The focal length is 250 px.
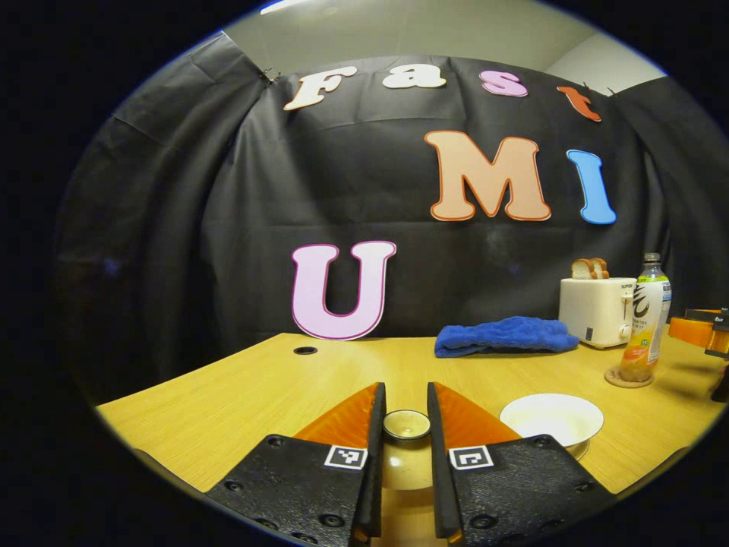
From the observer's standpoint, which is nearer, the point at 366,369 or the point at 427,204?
the point at 366,369

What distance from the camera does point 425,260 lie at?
61.5 cm

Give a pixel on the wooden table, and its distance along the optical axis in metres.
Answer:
[241, 395], 0.264 metres

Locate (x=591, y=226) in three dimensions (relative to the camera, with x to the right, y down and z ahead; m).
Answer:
(0.669, -0.169, 0.479)

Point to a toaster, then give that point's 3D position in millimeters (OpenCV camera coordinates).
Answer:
(596,310), at (437, 82, 301)

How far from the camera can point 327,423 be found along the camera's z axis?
0.295ft

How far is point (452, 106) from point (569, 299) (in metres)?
0.778

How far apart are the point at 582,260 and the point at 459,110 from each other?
2.175ft

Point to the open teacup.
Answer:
(551, 417)

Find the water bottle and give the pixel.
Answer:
(645,319)

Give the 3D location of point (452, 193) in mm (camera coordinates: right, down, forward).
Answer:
(229, -246, 585)

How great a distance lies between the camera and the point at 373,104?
636mm

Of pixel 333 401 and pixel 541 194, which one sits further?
pixel 541 194

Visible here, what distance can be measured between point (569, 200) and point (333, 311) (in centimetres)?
78.5

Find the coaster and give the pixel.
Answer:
(626,377)

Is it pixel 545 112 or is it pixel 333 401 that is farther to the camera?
pixel 545 112

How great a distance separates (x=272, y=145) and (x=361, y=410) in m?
0.839

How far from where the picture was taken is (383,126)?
0.627 m

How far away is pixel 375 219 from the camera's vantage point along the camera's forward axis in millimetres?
629

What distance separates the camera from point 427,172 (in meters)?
0.605

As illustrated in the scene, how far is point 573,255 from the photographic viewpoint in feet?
1.650

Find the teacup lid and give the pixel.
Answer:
(406, 424)

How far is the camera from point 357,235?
63.6cm
